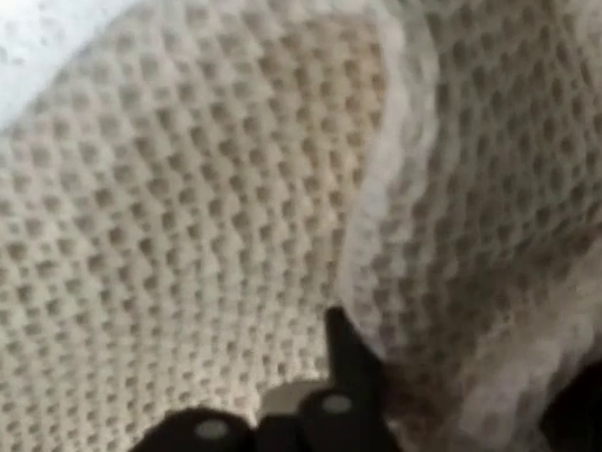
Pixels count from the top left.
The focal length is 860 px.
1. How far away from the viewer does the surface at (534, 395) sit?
134 millimeters
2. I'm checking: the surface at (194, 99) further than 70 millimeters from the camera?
yes
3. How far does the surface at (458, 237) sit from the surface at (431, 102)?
22 millimeters
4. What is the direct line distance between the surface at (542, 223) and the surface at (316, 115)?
41 millimeters
